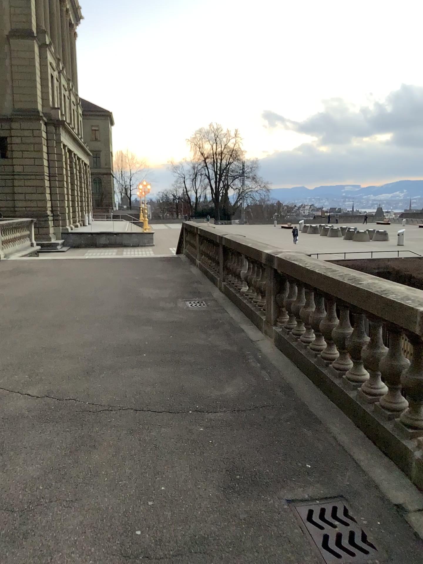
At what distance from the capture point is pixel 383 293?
3.12 meters

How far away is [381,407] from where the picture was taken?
3238mm

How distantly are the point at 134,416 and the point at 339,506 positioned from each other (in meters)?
1.59

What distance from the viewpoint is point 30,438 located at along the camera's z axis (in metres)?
3.15

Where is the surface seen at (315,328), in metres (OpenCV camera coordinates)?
(1.02, 0.51, 4.59)

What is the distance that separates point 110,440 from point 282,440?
118 cm

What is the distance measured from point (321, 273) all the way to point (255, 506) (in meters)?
2.04

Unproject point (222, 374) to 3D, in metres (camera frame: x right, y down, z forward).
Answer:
(0.11, 0.94, 4.47)

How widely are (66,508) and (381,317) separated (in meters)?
2.26

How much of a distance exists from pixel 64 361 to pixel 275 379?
6.82 ft

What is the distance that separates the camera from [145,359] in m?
4.80

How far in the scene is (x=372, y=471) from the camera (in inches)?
115

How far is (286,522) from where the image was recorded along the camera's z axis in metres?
2.47

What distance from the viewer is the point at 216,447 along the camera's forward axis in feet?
10.3

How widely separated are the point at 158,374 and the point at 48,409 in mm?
1118

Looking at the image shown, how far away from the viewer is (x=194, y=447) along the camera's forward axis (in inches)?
123

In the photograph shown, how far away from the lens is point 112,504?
2516 mm

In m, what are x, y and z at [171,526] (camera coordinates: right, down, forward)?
(-0.20, 1.27, 2.38)
